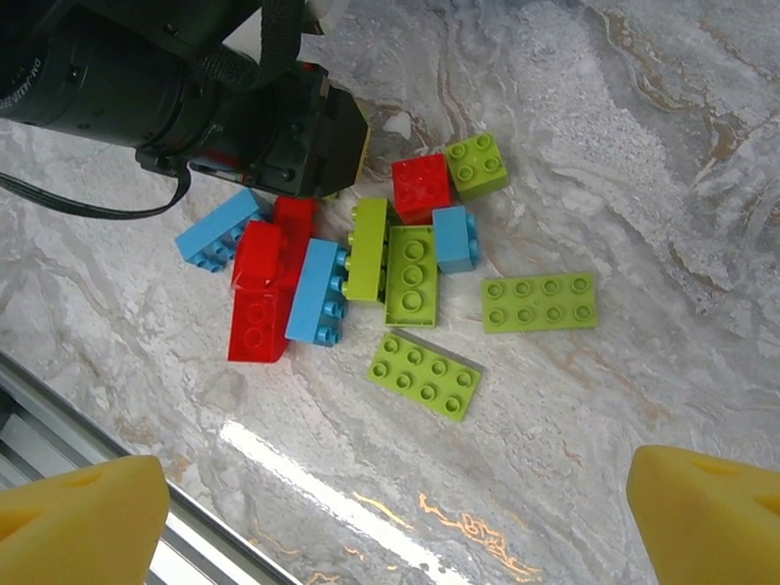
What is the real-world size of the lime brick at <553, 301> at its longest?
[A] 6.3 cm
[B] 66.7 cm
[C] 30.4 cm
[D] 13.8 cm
[A]
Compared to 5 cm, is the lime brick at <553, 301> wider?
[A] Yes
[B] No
[B]
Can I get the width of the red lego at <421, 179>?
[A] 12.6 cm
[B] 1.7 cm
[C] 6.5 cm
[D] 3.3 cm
[D]
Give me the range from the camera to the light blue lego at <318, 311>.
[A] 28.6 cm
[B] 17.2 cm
[A]
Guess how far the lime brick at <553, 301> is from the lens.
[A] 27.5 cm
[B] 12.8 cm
[A]
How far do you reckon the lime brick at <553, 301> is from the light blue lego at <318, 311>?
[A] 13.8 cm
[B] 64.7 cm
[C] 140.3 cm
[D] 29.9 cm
[A]
